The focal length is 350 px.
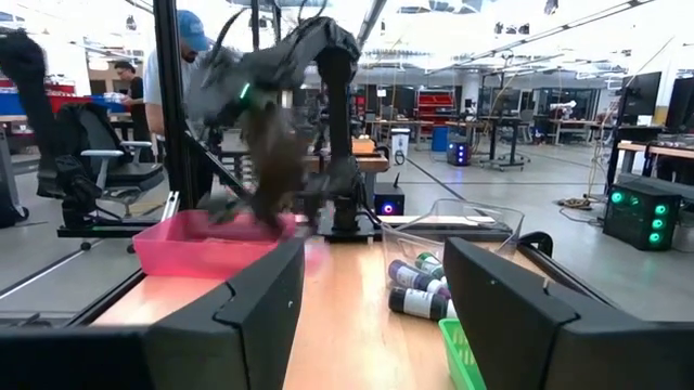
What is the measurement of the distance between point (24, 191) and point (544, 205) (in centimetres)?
561.0

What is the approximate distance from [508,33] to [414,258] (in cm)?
570.4

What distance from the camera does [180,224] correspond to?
72.5 centimetres

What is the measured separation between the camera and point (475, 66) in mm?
5504

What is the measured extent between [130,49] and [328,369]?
5599mm

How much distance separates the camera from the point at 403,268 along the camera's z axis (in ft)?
1.869

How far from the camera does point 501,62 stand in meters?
5.448

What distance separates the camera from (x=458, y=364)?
0.348 m

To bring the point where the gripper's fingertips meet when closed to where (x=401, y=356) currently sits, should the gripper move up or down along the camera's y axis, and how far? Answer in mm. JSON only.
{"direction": "down", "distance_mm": 177}

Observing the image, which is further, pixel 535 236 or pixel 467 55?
pixel 467 55

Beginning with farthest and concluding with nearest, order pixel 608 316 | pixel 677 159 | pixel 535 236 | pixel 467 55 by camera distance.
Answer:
pixel 467 55, pixel 677 159, pixel 535 236, pixel 608 316

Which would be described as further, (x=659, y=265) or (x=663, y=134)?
(x=663, y=134)

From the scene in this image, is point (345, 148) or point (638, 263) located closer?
point (345, 148)

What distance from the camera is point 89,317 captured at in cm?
47.7

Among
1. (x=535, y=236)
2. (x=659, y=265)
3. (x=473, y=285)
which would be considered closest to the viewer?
(x=473, y=285)

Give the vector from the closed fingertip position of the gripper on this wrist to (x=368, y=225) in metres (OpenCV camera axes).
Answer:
(0.041, 0.059, 0.701)

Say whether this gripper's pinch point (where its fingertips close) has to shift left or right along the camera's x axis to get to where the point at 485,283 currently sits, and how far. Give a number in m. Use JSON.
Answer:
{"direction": "right", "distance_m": 0.022}

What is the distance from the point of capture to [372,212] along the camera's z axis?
0.834m

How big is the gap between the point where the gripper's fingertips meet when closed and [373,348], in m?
0.366

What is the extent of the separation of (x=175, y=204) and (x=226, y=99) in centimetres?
46.2

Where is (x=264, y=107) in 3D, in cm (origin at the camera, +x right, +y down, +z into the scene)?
(-9.2, -9.5, 39.6)

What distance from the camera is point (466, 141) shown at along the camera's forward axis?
5791mm

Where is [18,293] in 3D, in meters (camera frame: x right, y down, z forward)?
(-2.011, 0.624, 2.152)

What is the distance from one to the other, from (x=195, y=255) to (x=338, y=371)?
0.326 metres

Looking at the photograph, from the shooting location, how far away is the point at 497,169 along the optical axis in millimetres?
5788

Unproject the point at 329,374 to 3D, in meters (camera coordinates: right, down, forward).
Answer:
(-0.018, 0.201, 0.387)

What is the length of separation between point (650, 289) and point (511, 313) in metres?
2.997
